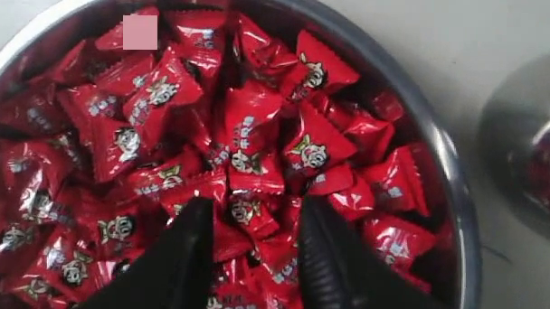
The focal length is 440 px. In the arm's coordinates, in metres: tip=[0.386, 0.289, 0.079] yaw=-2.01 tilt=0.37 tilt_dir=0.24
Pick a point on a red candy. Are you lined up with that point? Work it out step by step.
Red candy: at (398, 240)
Where the gripper would land: (296, 171)
Gap right in the picture ≈ 0.043 m
Gap up in the picture ≈ -0.026 m
Picture right, in the arm's axes = (cos(yaw), sin(yaw)) = (cos(-2.01), sin(-2.01)) = (-0.425, -0.905)
Picture up, in the arm's axes = (-sin(yaw), cos(yaw)) = (0.905, -0.425)
Move = gap right × picture right + gap up × picture up = 0.043 × (-0.425, -0.905) + (-0.026) × (0.905, -0.425) = (-0.042, -0.028) m
New position = tip + move = (0.386, 0.289) + (-0.042, -0.028) = (0.344, 0.261) m
Distance to move = √((-0.042)² + (-0.028)²) = 0.050 m
Lined up (within 0.02 m)? 0.050 ≥ 0.02, so no
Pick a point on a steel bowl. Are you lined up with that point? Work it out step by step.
Steel bowl: at (281, 10)
Where the gripper would land: (296, 171)
Gap right in the picture ≈ -0.006 m
Gap up in the picture ≈ 0.068 m
Picture right, in the arm's axes = (cos(yaw), sin(yaw)) = (cos(-2.01), sin(-2.01)) = (-0.425, -0.905)
Picture up, in the arm's axes = (-sin(yaw), cos(yaw)) = (0.905, -0.425)
Move = gap right × picture right + gap up × picture up = -0.006 × (-0.425, -0.905) + 0.068 × (0.905, -0.425) = (0.064, -0.023) m
New position = tip + move = (0.386, 0.289) + (0.064, -0.023) = (0.450, 0.266) m
Distance to move = √(0.064² + (-0.023)²) = 0.068 m
Lined up (within 0.02 m)? 0.068 ≥ 0.02, so no
